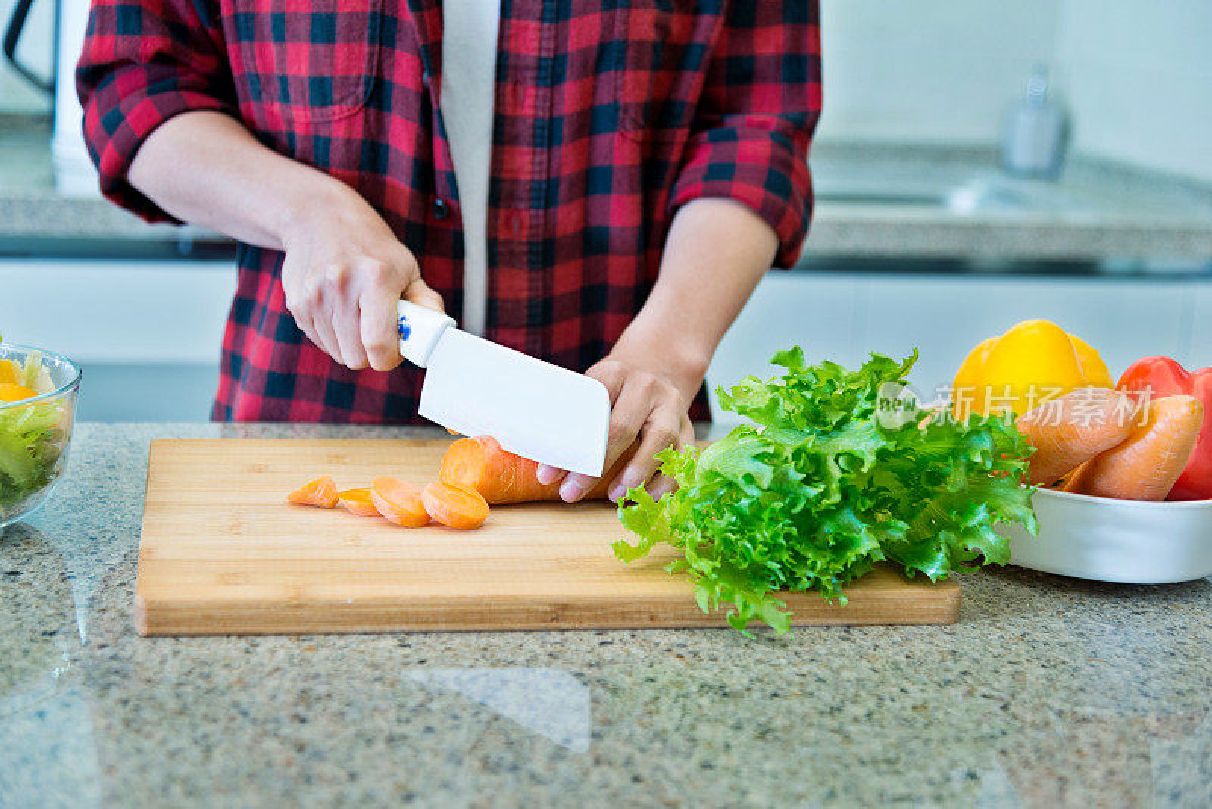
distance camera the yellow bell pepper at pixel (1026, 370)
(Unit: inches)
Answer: 38.8 inches
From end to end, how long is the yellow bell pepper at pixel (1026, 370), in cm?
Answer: 7.8 centimetres
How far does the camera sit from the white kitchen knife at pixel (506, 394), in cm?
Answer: 100.7 centimetres
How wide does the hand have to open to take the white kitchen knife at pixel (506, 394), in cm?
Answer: 4.8 centimetres
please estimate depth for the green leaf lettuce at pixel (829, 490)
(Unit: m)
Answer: 0.891 metres
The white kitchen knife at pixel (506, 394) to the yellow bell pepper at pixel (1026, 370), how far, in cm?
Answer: 27.4 centimetres
